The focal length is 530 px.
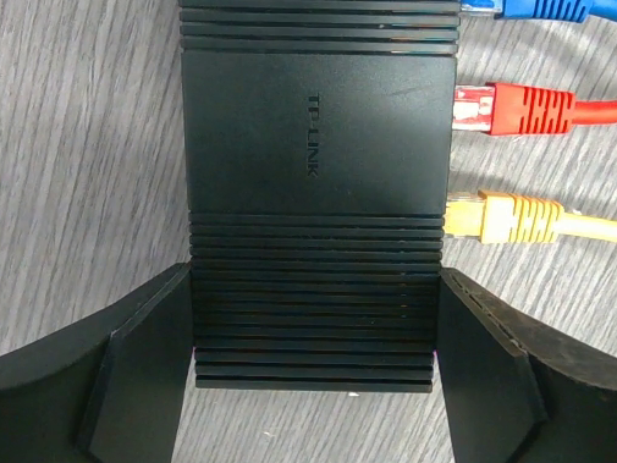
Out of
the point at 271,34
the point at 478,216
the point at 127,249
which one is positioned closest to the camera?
the point at 271,34

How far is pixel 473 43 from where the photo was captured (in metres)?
0.150

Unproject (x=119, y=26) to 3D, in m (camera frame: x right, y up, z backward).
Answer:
(-0.052, 0.056, -0.143)

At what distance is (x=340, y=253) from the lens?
0.133 m

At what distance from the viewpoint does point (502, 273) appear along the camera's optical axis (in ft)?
0.566

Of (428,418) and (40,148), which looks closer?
(40,148)

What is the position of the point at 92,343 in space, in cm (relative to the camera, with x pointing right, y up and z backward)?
(-3.6, -1.8, -8.8)

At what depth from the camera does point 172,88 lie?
149 mm

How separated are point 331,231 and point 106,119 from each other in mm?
74

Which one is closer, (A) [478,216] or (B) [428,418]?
(A) [478,216]

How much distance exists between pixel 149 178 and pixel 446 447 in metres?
0.139

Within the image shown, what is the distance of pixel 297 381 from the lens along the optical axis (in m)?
0.143

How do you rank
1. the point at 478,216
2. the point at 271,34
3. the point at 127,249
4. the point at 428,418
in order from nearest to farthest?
the point at 271,34, the point at 478,216, the point at 127,249, the point at 428,418

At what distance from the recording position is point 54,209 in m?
0.157

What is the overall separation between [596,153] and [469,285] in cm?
7.6

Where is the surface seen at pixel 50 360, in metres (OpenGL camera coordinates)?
(-0.039, -0.019, -0.081)

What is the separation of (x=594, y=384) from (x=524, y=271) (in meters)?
0.116

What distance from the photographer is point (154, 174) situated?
0.156 m

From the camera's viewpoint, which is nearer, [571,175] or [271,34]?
[271,34]

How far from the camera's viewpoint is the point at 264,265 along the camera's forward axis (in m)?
0.134

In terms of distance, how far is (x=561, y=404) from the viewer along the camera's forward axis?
0.222 ft

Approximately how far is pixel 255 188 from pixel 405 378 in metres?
0.064

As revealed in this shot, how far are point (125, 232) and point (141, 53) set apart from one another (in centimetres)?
5.3
